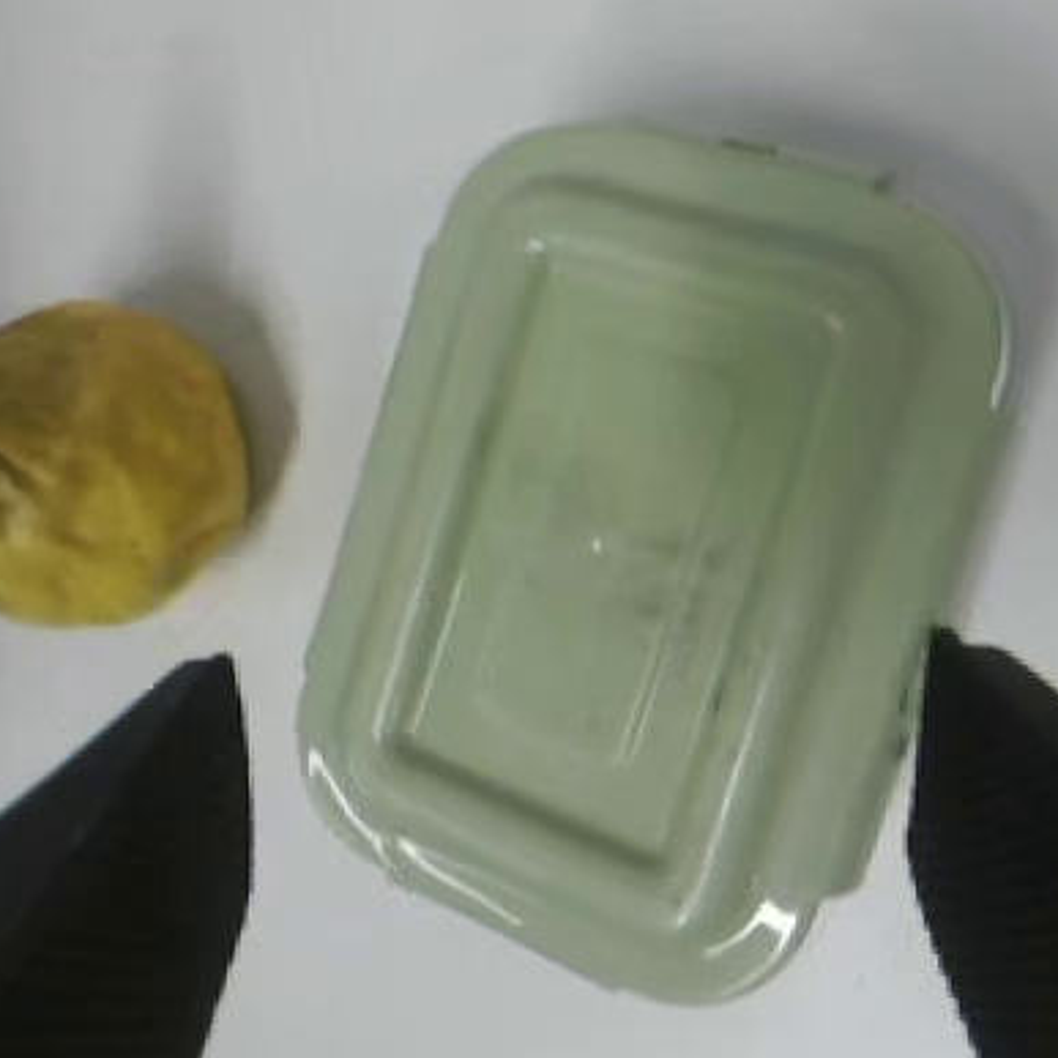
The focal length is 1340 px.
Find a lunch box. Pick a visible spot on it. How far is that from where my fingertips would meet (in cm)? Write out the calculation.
Where the fingertips would meet: pixel (583, 745), depth ≈ 12.1 cm
Lunch box: pixel (646, 542), depth ≈ 21.6 cm
Ahead = object depth - fingertip depth = 21.6 - 12.1 = 9.5 cm
Right of the fingertips ≈ 0.9 cm
Down from the fingertips ≈ -1.3 cm
Total distance = √(ahead² + right² + down²) = √(9.5² + 0.9² + (-1.3)²) = 9.6 cm
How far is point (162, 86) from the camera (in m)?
0.327
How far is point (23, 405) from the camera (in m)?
0.263
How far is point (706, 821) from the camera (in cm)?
21.2
